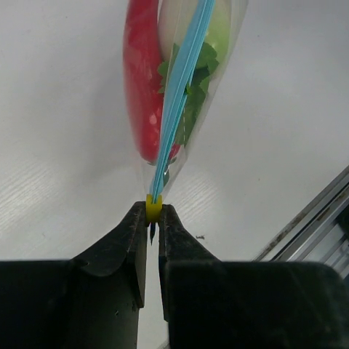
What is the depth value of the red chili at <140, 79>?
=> roughly 19.2 centimeters
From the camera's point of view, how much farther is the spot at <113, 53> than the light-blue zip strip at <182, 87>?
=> roughly 18.6 centimeters
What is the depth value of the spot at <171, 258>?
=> roughly 7.8 centimeters
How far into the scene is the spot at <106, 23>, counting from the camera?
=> roughly 33.3 centimeters
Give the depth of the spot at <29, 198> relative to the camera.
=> roughly 29.6 centimeters
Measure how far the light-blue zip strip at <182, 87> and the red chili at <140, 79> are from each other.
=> roughly 5.4 centimeters
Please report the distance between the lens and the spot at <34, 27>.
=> roughly 30.7 centimeters
